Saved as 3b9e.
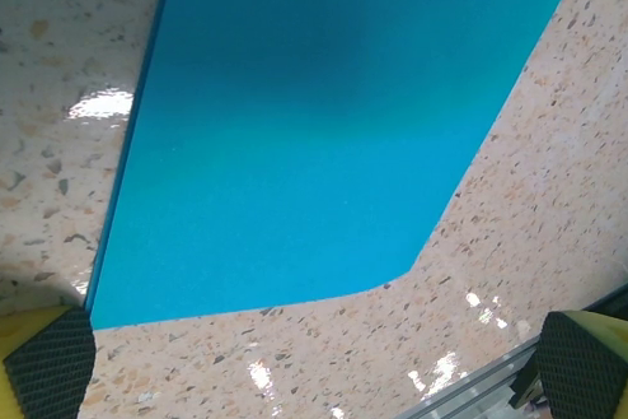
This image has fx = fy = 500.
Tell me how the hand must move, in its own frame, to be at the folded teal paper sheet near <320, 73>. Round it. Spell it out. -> zero centimetres right, then four centimetres up, then two centimetres forward
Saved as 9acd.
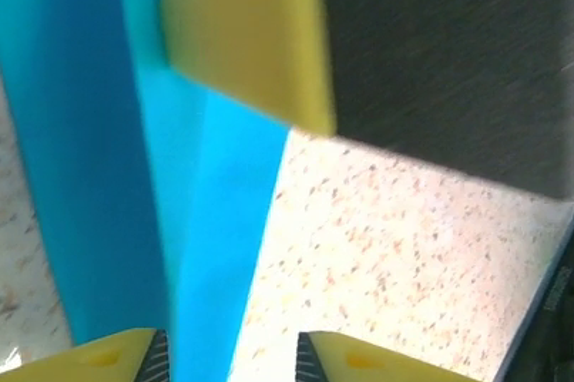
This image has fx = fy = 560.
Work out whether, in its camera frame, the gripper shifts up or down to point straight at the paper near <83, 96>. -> up
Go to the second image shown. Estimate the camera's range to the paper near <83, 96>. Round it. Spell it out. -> twelve centimetres
